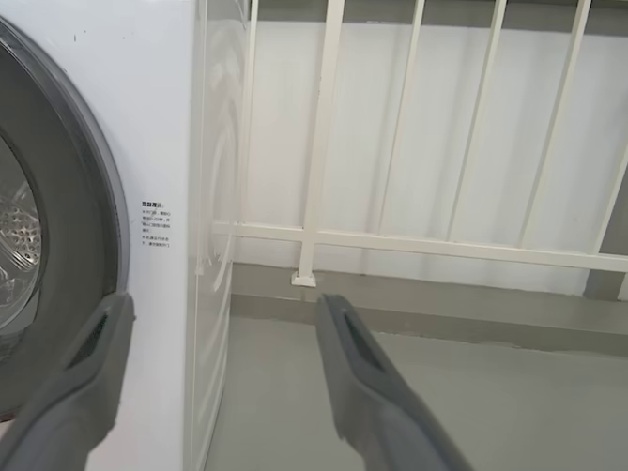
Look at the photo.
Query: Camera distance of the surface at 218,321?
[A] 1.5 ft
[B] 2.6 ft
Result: B
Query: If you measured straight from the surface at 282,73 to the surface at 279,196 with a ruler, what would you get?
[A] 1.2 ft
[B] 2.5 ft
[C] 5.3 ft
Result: A
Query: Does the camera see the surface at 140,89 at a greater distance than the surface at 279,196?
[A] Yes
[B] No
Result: B
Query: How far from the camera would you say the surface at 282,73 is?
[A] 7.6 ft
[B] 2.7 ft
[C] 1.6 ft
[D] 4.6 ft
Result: D
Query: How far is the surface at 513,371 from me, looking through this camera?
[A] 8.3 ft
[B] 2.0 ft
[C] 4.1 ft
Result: C
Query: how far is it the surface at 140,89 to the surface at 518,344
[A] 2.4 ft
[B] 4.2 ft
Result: B
